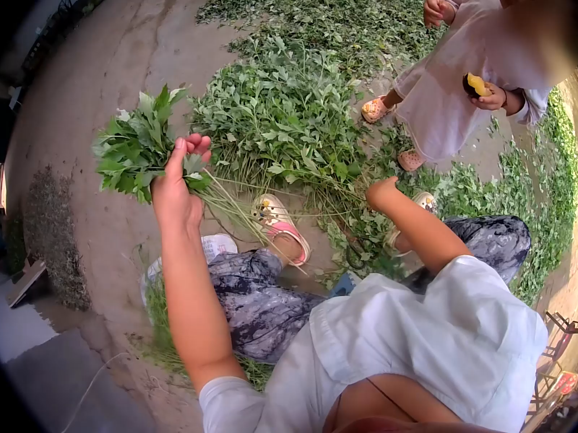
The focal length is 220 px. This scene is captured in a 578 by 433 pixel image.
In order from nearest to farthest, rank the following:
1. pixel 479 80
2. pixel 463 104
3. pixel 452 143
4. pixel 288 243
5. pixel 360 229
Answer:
pixel 479 80
pixel 463 104
pixel 452 143
pixel 288 243
pixel 360 229

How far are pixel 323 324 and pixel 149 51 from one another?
1.41 m

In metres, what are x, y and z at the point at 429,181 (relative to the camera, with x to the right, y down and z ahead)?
(0.512, -0.127, 0.688)

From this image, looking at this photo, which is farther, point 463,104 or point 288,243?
point 288,243

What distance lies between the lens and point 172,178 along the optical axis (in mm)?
217

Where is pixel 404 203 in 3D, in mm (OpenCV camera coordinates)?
(211, -23, 367)

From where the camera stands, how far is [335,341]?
22.7 centimetres

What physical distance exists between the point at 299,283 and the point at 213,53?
103.0 cm

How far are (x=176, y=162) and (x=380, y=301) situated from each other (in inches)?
11.55

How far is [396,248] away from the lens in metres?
0.66

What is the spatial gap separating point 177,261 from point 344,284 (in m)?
0.59

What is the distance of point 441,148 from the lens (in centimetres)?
41.0

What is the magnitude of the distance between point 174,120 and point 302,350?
0.92 meters

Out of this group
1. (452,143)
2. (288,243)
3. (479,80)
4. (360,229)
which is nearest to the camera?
(479,80)

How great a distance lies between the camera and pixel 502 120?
0.62m

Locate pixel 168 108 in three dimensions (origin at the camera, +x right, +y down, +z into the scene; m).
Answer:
(-0.140, -0.122, 0.204)

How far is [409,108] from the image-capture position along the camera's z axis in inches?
16.77

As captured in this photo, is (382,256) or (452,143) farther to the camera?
(382,256)

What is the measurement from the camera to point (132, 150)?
6.82 inches

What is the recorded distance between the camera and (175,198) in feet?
0.72

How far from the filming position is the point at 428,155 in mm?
465

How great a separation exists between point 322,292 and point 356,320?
0.54m

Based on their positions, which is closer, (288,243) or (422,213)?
(422,213)
